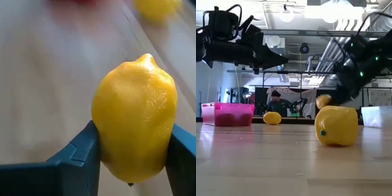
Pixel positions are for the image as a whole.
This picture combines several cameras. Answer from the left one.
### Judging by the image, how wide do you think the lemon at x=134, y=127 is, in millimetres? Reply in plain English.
A gripper closing on the lemon at x=134, y=127 needs an opening of about 39 mm.

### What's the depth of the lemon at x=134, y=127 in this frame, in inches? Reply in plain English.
Along the camera's viewing axis, the lemon at x=134, y=127 is 3.1 in out.

